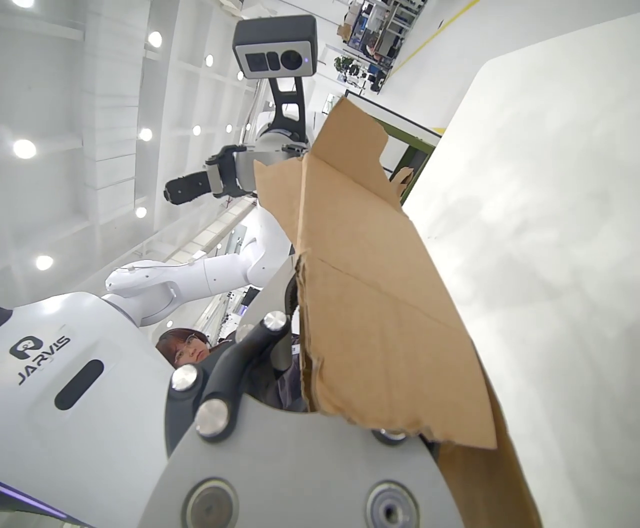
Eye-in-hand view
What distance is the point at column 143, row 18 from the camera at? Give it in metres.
3.134 m
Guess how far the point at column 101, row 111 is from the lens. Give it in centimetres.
330.8 cm
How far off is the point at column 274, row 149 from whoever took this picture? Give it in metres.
0.224 m
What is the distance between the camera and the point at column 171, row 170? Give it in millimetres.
4898 mm
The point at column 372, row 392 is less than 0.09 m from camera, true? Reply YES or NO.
YES
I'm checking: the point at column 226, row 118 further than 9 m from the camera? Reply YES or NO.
NO
